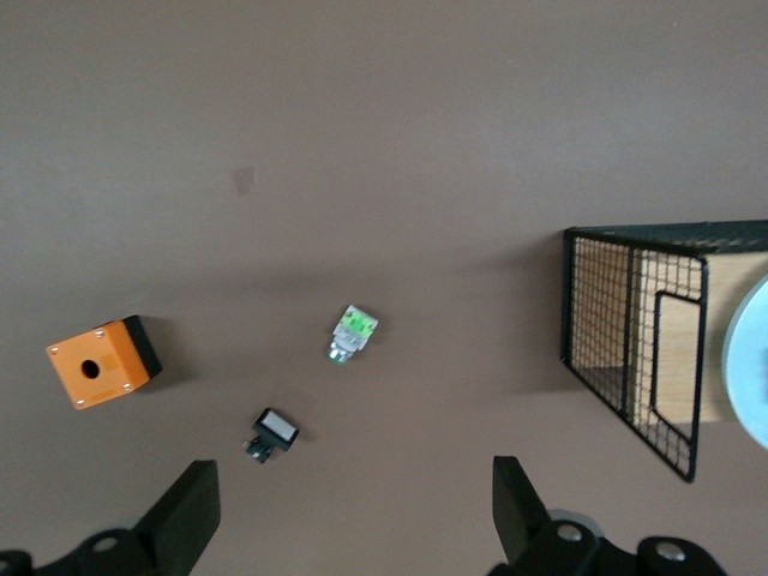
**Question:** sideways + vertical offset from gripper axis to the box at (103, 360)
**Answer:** Left by 29.5 cm / down by 3.9 cm

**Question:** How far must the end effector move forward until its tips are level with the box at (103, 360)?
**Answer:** About 32.8 cm

